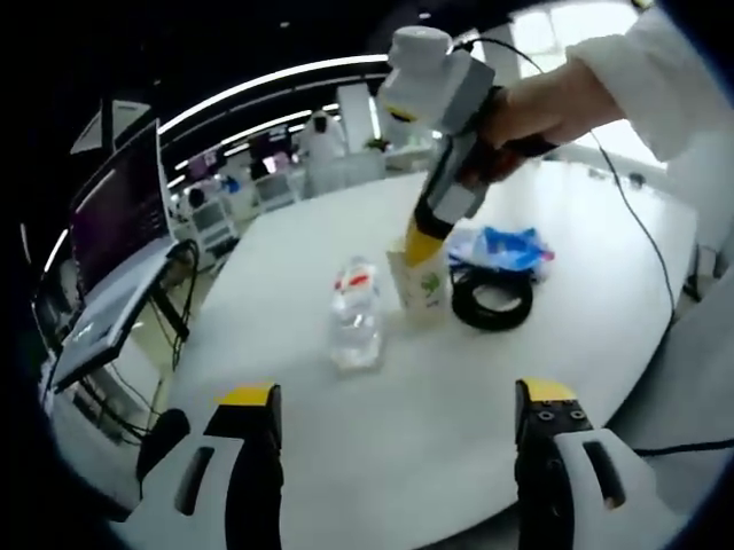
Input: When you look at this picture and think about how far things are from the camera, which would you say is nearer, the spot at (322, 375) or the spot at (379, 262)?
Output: the spot at (322, 375)
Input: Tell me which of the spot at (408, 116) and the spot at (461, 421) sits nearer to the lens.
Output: the spot at (408, 116)
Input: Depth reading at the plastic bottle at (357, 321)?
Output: 9.9 inches
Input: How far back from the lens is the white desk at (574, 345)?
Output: 7.8 inches
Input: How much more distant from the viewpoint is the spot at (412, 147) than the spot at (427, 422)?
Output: 120.0 inches
